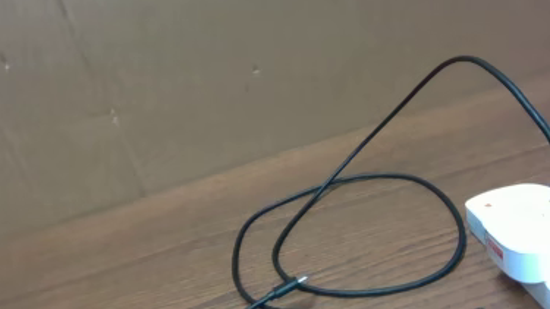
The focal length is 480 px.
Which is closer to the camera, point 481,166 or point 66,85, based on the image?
point 481,166

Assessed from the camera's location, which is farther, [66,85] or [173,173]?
[173,173]

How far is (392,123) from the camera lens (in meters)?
0.613

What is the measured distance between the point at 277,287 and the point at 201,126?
303 millimetres

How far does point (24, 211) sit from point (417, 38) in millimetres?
570

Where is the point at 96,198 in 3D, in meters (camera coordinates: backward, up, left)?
(-0.640, -0.061, 0.250)

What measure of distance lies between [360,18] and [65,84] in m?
0.370

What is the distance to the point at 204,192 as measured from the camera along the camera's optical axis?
0.592 m

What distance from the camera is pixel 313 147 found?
0.621m

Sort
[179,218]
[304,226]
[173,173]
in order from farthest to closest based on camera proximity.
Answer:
[173,173] > [179,218] > [304,226]

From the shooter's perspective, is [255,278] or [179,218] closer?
[255,278]

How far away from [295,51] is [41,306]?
0.408 meters

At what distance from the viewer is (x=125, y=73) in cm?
58.2

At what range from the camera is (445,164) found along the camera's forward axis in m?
0.489

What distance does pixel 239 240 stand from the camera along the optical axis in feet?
1.531

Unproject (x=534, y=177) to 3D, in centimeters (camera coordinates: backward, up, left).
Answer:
(-43.0, -2.1, -22.0)

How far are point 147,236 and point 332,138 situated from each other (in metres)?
0.264

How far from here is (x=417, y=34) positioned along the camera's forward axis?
597mm

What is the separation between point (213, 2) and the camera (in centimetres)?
56.1

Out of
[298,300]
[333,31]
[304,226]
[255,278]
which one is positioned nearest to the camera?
[298,300]

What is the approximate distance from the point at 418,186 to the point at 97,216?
0.411m

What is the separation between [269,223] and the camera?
48.3 centimetres

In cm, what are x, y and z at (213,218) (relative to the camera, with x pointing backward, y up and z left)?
(-52.6, -7.2, 7.0)
